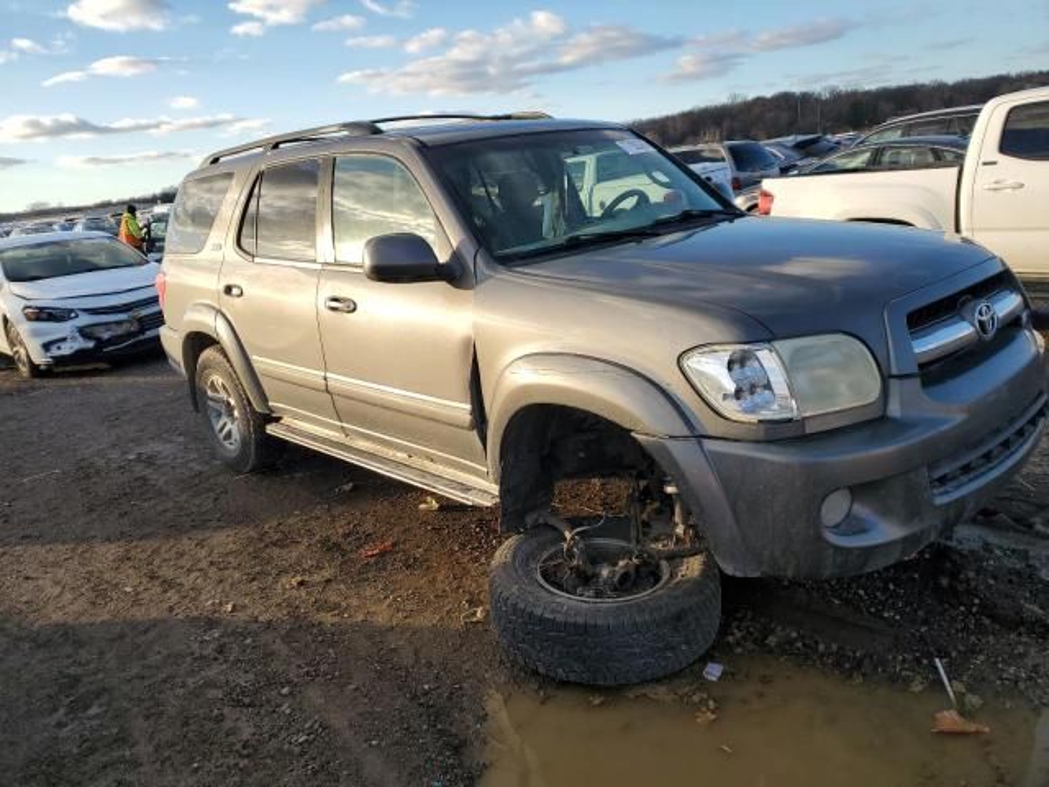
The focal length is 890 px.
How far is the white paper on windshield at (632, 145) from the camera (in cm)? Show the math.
Endpoints: (616, 142), (654, 149)
Physical size ≈ 19.6 cm
Size in pixels = √((654 − 616)² + (149 − 142)²) = 39 px
Distance = focal length × physical size ÷ size in pixels = 890 × 19.6 ÷ 39 = 447.3 cm
